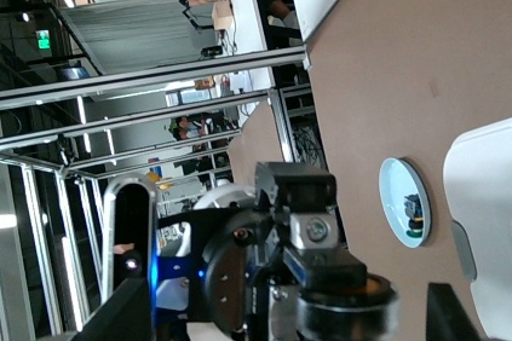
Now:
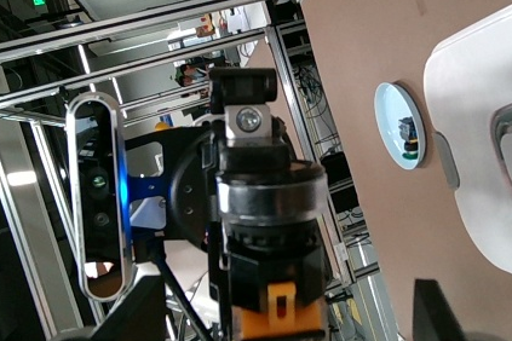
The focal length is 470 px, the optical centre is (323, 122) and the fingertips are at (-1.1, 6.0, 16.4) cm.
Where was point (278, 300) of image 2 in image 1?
out of view
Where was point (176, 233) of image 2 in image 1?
[198, 317]
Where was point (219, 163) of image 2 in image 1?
[293, 275]
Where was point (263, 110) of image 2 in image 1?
[329, 220]
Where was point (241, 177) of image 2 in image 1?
[319, 296]
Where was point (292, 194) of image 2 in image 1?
[369, 316]
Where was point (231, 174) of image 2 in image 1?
[310, 292]
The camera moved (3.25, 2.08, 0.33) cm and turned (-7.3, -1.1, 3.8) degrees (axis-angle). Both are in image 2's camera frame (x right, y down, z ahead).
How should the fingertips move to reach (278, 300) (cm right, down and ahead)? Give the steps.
Same point in image 1: out of view, so can't triangulate
Depth ≈ 16.4 cm
Right of the camera = (x − centre x) × depth ÷ focal length = (278 − 323) × 16.4 ÷ 470 = -1.6 cm
Down from the camera = (y − centre y) × depth ÷ focal length = (300 − 122) × 16.4 ÷ 470 = 6.2 cm
From the fingertips = (right, down, depth) − fingertips = (-1.6, 6.2, 16.4) − (-1.1, 6.0, 16.4) = (-0.5, 0.2, 0.0) cm
Would closing now pinch that exact spot? yes
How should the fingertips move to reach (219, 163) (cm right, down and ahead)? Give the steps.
Same point in image 1: (293, 275)
Lens distortion: small
Corrected for the turn = (293, 275) rotated by (7.3, 1.1, -3.8) degrees = (311, 212)
Parallax in x = 311 − 219 = 92 px
Pixels from centre = 311 − 323 = -12 px
Depth = (focal length × move right − pixels from centre × move ahead) ÷ parallax = (470 × 3.25 − (-12) × 0.33) ÷ 92 = (1527.5 − (-3.96)) ÷ 92 = 1531.46 ÷ 92 = 16.6 cm
Right of the camera = (x − centre x) × depth ÷ focal length = (219 − 323) × 16.6 ÷ 470 = -3.7 cm
Down from the camera = (y − centre y) × depth ÷ focal length = (163 − 122) × 16.6 ÷ 470 = 1.4 cm
From the fingertips = (right, down, depth) − fingertips = (-3.7, 1.4, 16.6) − (-1.1, 6.0, 16.4) = (-2.6, -4.6, 0.2) cm
Would closing now pinch that exact spot? no
